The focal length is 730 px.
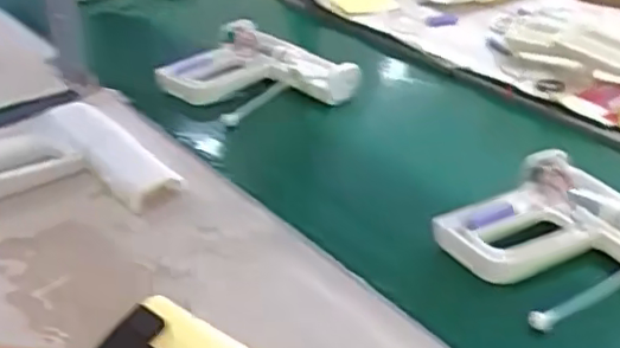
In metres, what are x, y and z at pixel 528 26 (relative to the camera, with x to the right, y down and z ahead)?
(0.315, -0.213, 1.066)

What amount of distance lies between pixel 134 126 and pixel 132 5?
539mm

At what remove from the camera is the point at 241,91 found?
966 mm

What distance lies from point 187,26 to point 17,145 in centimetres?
46.0

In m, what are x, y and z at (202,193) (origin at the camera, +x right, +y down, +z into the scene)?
(-0.110, 0.020, 0.744)

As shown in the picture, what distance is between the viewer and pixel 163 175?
76.1cm

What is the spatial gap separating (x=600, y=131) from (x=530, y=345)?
1.208 feet

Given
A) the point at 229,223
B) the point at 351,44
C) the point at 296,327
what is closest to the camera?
the point at 296,327

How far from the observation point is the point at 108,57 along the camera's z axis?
1.216 metres

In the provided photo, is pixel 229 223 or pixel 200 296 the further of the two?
pixel 229 223

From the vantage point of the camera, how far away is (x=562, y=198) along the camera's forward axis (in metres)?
0.738

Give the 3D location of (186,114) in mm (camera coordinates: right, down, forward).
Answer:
(-164, -80, 973)

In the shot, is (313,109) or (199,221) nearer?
(199,221)

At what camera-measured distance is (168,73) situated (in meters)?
0.996

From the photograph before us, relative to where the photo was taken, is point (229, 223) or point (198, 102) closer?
point (229, 223)

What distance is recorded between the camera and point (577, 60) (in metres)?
0.970

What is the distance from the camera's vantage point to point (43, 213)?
0.735m

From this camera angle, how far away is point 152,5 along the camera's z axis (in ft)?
4.233

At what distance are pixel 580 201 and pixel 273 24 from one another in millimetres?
798

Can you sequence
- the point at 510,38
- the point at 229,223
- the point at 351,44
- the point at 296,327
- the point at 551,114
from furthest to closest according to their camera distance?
the point at 351,44
the point at 510,38
the point at 551,114
the point at 229,223
the point at 296,327

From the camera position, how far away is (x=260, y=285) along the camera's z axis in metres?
0.648

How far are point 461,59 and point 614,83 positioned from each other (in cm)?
22.6

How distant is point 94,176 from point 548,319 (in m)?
0.467
